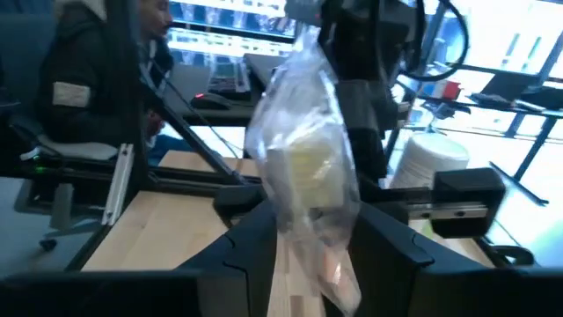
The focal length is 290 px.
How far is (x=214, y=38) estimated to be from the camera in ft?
9.981

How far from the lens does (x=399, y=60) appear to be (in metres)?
0.211

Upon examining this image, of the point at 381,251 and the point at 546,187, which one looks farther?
the point at 546,187

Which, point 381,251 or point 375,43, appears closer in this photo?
point 381,251

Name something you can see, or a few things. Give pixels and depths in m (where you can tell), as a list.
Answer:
- crumpled wrapper (307, 211)
- table (176, 216): 0.546 m

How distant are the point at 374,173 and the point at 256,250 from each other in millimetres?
142

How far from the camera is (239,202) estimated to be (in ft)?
0.632

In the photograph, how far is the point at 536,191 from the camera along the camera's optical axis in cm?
267.8

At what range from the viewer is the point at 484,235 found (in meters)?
0.191

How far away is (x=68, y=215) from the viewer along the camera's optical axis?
1.038 m

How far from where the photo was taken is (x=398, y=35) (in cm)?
20.1

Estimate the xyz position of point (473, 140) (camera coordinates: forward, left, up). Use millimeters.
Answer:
(3536, -2340, 216)

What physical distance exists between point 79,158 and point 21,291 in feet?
2.364

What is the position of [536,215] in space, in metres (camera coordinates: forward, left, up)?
(2.354, -2.087, -0.484)

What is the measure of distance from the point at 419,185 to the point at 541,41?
4.109m

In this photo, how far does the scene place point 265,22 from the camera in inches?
118.10

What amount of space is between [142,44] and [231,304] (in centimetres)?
53.6

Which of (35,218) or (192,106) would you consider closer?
(192,106)
